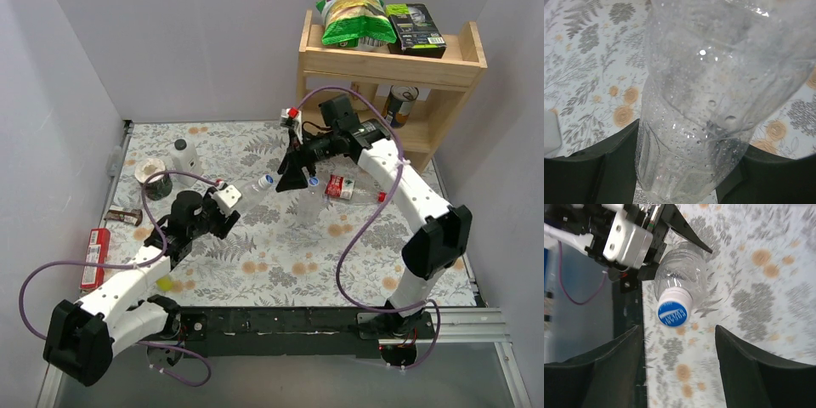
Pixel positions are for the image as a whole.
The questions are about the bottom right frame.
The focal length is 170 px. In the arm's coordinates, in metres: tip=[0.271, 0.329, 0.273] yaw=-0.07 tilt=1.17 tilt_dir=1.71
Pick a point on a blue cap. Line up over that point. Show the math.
Blue cap: pixel (672, 312)
Spot straight below the gripper: (678, 329)
Error right in the image: about 0.002 m
Error up in the image: about 0.012 m
Image right, in the arm's axes = (cos(yaw), sin(yaw)) = (cos(-0.07), sin(-0.07)) = (0.998, -0.070)
Image up, in the arm's axes = (-sin(yaw), cos(yaw)) = (0.070, 0.998)
Move = error right * image right + error up * image up = 0.002 * (0.998, -0.070) + 0.012 * (0.070, 0.998) = (0.003, 0.012) m
Goal = tip + move = (0.271, 0.329) + (0.003, 0.012) = (0.274, 0.341) m
Distance to move = sqrt(0.003^2 + 0.012^2) = 0.012 m
Lined up before moving (within 0.02 m)? 0.012 < 0.02, so yes
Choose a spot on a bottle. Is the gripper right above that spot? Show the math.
Bottle: pixel (682, 276)
Spot straight below the gripper: (678, 329)
Error right in the image: about 0.002 m
Error up in the image: about 0.052 m
Image right, in the arm's axes = (cos(yaw), sin(yaw)) = (cos(-0.07), sin(-0.07)) = (0.998, -0.070)
Image up, in the arm's axes = (-sin(yaw), cos(yaw)) = (0.070, 0.998)
Move = error right * image right + error up * image up = 0.002 * (0.998, -0.070) + 0.052 * (0.070, 0.998) = (0.006, 0.052) m
Goal = tip + move = (0.271, 0.329) + (0.006, 0.052) = (0.277, 0.381) m
Distance to move = sqrt(0.006^2 + 0.052^2) = 0.052 m
Lined up (within 0.02 m)? 0.052 >= 0.02, so no
